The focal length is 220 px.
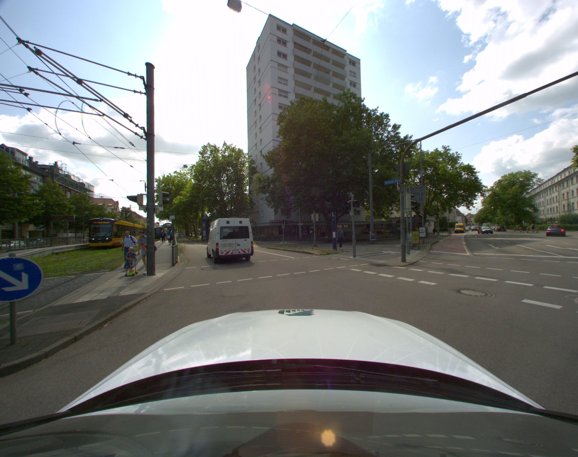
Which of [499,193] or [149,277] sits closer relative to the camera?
[149,277]

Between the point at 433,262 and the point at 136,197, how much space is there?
41.8 feet

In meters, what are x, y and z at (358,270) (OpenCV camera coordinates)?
(2.54, 1.66, 8.44)

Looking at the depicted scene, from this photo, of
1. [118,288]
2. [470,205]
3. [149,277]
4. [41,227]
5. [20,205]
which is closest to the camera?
[118,288]

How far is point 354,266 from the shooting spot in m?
9.42

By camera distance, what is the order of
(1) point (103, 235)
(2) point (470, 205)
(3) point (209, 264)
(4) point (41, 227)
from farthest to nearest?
(4) point (41, 227) > (2) point (470, 205) > (1) point (103, 235) > (3) point (209, 264)

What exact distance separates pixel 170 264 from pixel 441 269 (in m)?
12.6

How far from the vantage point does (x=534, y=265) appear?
8.41 metres

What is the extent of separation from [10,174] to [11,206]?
4.77 m

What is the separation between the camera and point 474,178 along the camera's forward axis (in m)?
36.0

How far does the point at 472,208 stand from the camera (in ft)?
124

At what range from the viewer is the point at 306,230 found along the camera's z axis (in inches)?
2055

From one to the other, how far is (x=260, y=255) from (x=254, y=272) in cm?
623

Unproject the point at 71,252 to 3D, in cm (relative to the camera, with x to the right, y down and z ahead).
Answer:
(-2089, 234, 2038)

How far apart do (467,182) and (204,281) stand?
43.9m

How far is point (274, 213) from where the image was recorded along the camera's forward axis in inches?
1736

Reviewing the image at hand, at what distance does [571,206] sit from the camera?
5407cm

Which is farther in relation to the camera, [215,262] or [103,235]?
[103,235]

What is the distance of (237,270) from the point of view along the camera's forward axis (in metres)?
9.20

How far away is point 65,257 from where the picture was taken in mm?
16887

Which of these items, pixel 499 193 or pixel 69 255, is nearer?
pixel 69 255

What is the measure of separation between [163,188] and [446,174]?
61.5 meters

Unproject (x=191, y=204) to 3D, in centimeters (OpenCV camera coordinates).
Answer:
(-2223, -481, 4744)
